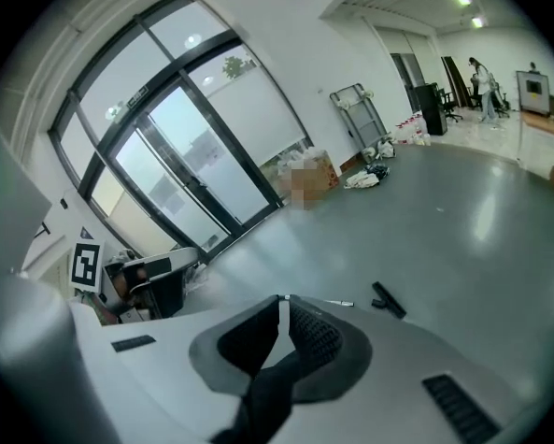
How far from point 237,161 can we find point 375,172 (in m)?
1.77

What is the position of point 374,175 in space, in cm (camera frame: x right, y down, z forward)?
(109.1, -53.7, 134.9)

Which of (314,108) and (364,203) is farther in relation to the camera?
(314,108)

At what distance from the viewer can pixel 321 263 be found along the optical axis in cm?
105.9

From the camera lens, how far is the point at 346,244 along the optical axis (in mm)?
1052

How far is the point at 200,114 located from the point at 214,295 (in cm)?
230.9

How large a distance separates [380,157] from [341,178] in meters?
0.66

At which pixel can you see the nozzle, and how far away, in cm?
(389, 300), 56.2 cm

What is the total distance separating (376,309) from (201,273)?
8.036ft

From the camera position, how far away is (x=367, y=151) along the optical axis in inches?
65.36

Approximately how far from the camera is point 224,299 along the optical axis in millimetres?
1381

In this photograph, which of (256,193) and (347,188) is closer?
(347,188)

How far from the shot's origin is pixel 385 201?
1.11 meters

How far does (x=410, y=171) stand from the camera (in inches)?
45.67

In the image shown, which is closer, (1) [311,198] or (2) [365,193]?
(2) [365,193]

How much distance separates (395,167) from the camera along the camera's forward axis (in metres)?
1.36

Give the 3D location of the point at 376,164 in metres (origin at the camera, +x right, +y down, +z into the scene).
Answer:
(1.337, -0.794, 1.569)

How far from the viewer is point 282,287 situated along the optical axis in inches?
43.33
